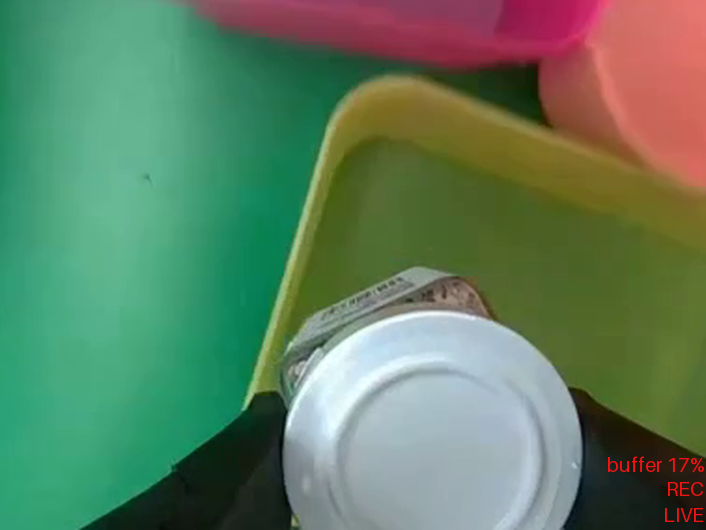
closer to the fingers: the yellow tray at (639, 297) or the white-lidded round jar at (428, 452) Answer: white-lidded round jar
